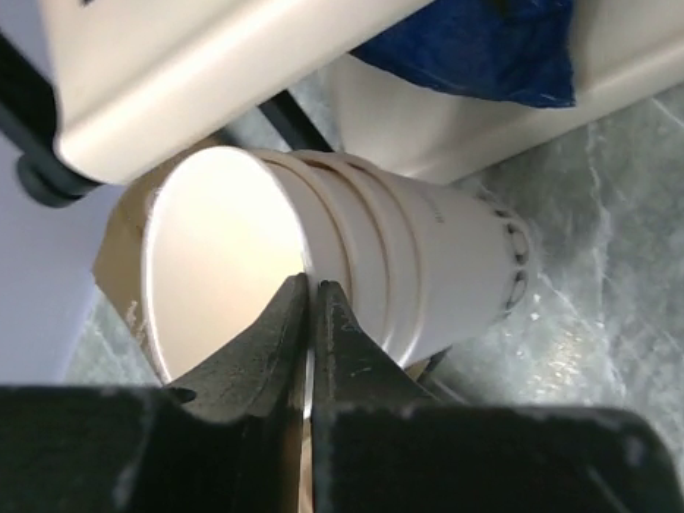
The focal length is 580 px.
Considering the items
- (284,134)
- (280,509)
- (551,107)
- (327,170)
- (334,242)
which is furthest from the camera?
(284,134)

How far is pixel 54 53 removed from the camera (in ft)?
0.630

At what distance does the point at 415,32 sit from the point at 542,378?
0.208 metres

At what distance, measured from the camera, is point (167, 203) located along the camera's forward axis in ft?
0.576

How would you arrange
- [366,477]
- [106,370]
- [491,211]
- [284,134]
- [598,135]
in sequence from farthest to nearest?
[106,370], [284,134], [598,135], [491,211], [366,477]

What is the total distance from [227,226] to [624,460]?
0.163 m

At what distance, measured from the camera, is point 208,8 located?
0.158 metres

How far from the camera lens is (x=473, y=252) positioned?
212 millimetres

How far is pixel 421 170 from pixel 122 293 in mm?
290

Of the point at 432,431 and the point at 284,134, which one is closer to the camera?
the point at 432,431

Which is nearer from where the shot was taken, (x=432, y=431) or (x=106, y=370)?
(x=432, y=431)

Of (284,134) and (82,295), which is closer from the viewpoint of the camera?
(284,134)

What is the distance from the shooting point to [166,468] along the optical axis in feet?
0.122

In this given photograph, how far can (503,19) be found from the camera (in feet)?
0.870

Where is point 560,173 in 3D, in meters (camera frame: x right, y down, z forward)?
(0.125, -0.048, 0.326)

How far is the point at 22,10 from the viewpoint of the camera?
0.376m

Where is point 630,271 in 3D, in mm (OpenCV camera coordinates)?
(156, 8, 309)

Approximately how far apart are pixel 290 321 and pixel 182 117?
92mm

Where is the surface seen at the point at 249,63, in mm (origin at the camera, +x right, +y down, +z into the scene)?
(-26, -54, 157)

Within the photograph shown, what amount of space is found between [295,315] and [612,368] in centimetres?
25.9

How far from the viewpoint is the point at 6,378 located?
52.4cm

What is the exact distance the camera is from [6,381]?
52.3 cm

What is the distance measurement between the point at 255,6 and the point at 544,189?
0.232 m
